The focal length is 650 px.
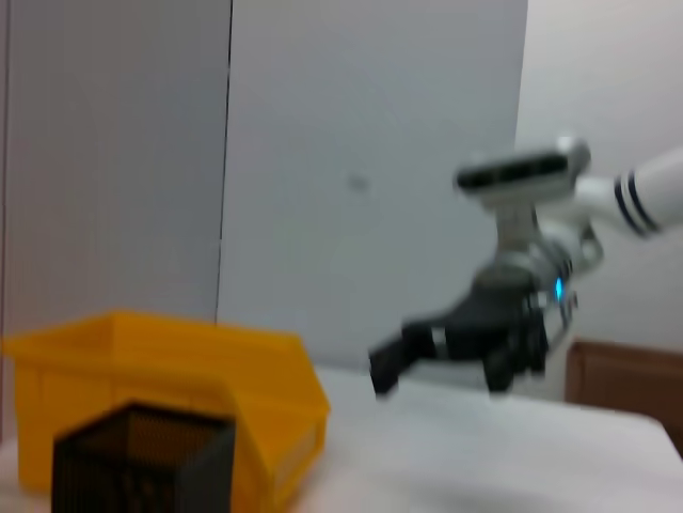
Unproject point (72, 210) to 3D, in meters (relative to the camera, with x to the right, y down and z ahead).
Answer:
(-0.254, -0.048, 0.636)

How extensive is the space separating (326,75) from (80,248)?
0.412 meters

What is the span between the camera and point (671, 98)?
2394 millimetres

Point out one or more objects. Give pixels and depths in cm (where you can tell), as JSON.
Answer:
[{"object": "pen holder", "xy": [144, 461], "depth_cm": 32.0}, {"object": "trash can", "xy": [161, 364]}]

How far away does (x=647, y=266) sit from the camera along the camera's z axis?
100.81 inches

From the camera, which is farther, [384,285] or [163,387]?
[384,285]

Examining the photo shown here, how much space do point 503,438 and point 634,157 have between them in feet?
6.892

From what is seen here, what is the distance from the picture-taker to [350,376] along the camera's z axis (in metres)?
0.860

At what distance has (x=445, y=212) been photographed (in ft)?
2.839

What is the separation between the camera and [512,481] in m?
0.578

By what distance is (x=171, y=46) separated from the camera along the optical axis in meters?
0.776

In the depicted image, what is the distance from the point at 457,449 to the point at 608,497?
0.460 feet

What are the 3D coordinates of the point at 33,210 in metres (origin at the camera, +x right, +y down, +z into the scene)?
(-0.269, -0.045, 0.588)

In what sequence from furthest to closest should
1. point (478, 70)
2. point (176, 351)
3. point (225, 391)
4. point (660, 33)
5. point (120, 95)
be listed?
point (660, 33)
point (478, 70)
point (120, 95)
point (176, 351)
point (225, 391)

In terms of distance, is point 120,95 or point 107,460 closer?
point 107,460

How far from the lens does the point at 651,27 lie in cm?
239.0

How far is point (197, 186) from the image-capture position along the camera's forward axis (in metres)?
0.864

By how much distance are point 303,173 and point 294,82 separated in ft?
0.408
